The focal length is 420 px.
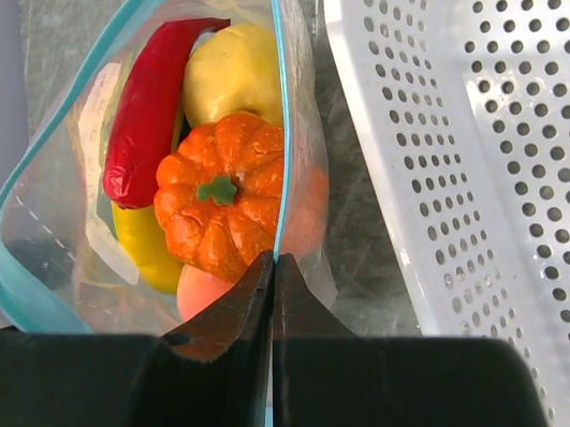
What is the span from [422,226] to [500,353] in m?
0.16

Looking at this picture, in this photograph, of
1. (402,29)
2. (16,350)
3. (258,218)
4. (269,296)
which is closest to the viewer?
(16,350)

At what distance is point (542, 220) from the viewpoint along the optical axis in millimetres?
221

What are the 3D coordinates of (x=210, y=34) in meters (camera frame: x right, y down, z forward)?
(-0.042, -0.102, 0.240)

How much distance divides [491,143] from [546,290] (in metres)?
0.09

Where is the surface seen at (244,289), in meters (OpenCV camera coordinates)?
(-0.010, 0.019, 0.106)

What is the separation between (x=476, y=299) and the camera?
0.20m

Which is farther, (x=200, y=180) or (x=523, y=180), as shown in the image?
(x=523, y=180)

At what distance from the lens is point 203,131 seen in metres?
0.21

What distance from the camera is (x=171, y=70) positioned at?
0.23m

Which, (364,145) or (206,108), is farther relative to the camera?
(206,108)

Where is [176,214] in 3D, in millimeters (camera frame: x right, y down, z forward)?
(-50, 0, 197)

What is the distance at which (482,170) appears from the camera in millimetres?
233

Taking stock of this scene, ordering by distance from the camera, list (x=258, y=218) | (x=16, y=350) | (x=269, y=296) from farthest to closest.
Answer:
1. (x=258, y=218)
2. (x=269, y=296)
3. (x=16, y=350)

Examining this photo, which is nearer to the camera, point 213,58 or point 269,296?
point 269,296

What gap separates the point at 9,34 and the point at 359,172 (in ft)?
1.95

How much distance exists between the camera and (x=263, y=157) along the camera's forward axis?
0.20m

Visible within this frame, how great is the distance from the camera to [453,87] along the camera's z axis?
23.6 centimetres

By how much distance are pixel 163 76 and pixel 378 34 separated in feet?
0.37

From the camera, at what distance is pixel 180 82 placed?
0.760 ft

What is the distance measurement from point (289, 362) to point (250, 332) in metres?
0.05

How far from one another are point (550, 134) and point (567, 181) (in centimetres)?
2.6

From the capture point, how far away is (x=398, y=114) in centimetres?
20.2
